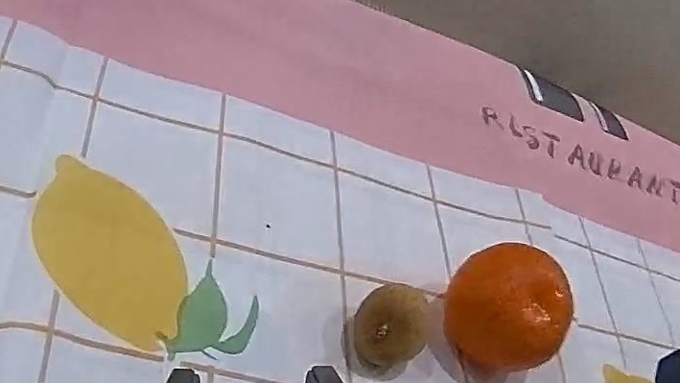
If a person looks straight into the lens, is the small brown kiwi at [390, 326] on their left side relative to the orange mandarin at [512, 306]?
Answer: no
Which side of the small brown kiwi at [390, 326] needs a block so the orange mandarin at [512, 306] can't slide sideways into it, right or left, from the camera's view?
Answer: right
